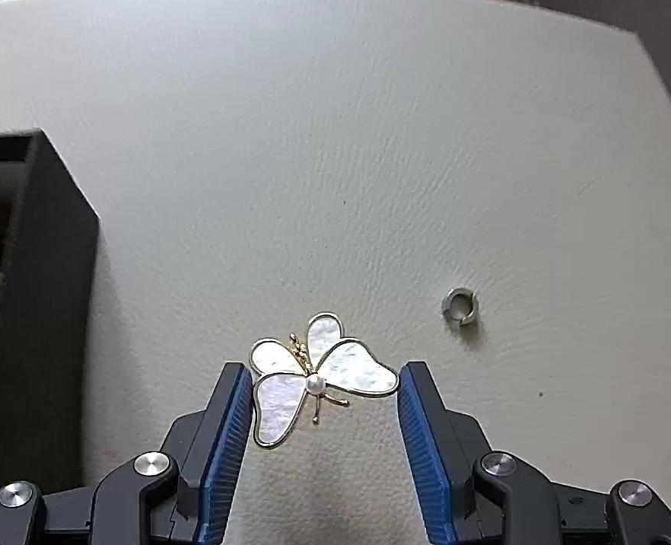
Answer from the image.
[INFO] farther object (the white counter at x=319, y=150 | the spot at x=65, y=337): the white counter at x=319, y=150
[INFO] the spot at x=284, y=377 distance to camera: 14.4cm
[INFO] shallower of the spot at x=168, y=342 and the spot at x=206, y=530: the spot at x=206, y=530
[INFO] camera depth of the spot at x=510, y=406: 15.2cm
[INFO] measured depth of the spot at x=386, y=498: 13.7cm
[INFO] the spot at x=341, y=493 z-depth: 13.6cm
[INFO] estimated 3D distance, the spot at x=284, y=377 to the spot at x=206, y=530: 7.8cm
